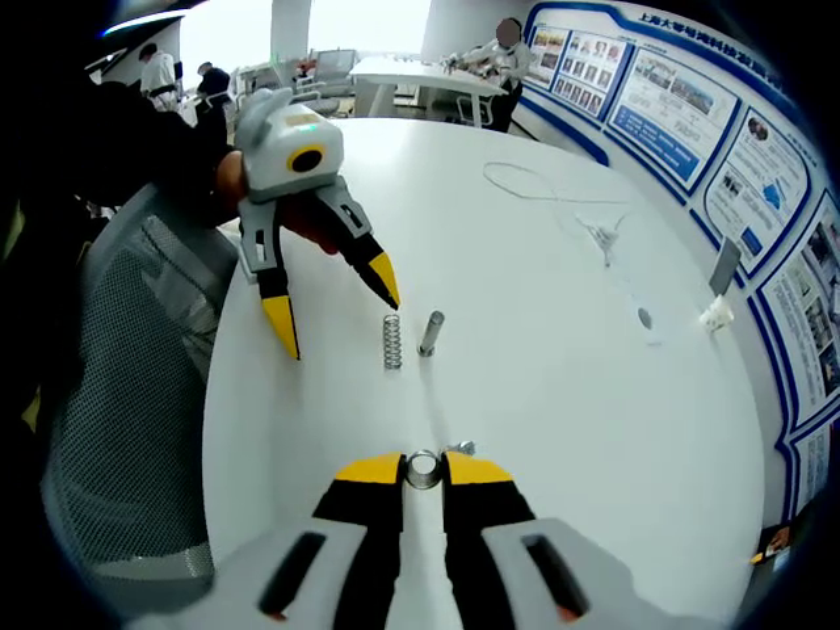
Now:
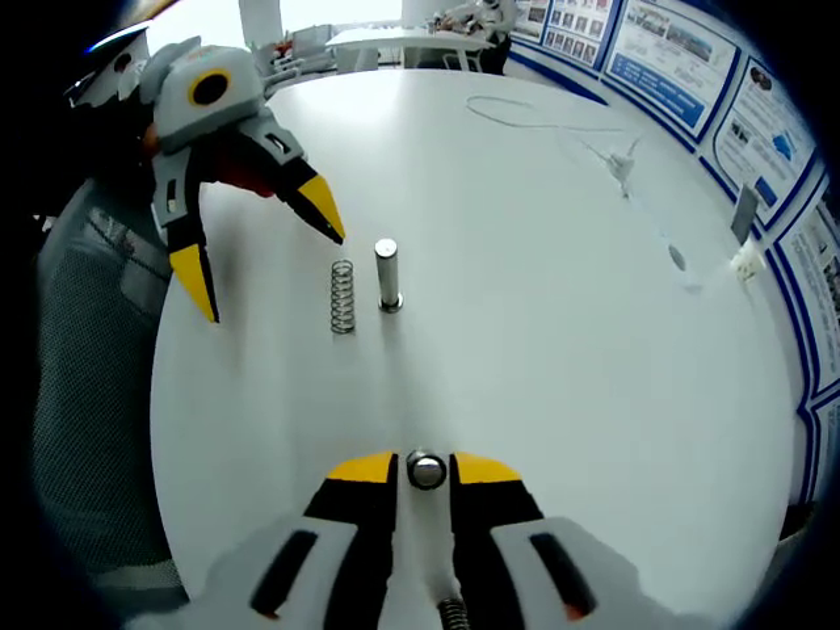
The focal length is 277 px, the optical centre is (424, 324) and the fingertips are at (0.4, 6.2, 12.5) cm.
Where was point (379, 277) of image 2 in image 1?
[424, 332]
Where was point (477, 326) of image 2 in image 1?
[484, 369]
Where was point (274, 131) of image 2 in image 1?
[348, 203]
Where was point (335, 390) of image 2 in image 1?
[386, 410]
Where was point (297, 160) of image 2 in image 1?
[367, 235]
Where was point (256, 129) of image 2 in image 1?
[333, 198]
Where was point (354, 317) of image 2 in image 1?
[401, 357]
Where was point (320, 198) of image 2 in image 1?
[385, 272]
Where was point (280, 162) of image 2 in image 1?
[354, 234]
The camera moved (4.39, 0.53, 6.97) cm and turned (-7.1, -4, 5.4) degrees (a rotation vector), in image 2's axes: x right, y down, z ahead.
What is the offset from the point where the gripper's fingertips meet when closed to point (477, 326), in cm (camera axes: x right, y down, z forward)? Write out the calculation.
Match in image 1: (484, 369)
Lens distortion: too large to triangulate
Depth ≈ 18.6 cm
Right of the camera = (x - centre x) × depth / focal length = (477 - 424) × 18.6 / 277 = 3.6 cm
Down from the camera = (y - centre y) × depth / focal length = (326 - 324) × 18.6 / 277 = 0.1 cm
Offset = (right, down, depth) - fingertips = (3.6, 0.1, 18.6) - (0.4, 6.2, 12.5) = (3.2, -6.1, 6.1) cm
Between the fingers? no
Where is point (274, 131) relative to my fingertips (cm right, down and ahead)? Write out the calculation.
Match in image 1: (348, 203)
Lens distortion: too large to triangulate
Depth ≈ 13.9 cm
Right of the camera ≈ -10.6 cm
Down from the camera ≈ -13.6 cm
Offset = (right, down, depth) - fingertips = (-10.6, -13.6, 13.9) - (0.4, 6.2, 12.5) = (-11.0, -19.8, 1.4) cm
Between the fingers? no
